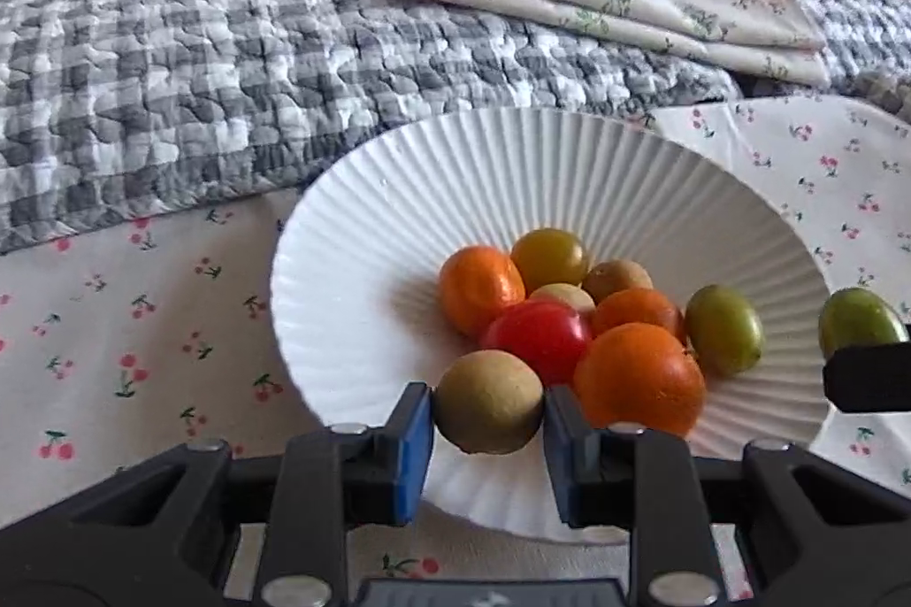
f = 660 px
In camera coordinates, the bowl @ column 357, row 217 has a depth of 26.2 cm.
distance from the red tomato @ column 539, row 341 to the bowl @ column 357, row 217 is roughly 9.5 cm
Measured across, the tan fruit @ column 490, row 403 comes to 2.3 cm.
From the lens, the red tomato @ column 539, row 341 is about 21.3 cm away.
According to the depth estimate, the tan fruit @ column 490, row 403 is 13.5 cm from the camera.
